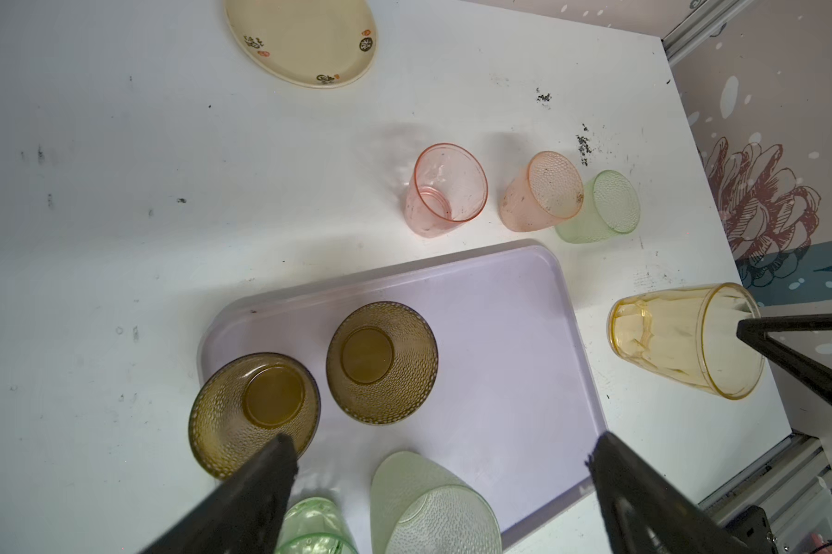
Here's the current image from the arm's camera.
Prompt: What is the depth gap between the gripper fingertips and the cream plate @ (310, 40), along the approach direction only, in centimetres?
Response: 35.5 centimetres more.

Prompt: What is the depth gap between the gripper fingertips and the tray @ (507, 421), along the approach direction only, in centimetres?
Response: 17.2 centimetres more.

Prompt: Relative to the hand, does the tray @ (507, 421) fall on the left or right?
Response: Going by the photo, right.

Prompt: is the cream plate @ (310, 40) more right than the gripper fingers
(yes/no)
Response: No.

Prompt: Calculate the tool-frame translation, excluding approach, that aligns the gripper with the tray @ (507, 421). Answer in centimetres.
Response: Move 7.2 centimetres to the right and 20.4 centimetres down.

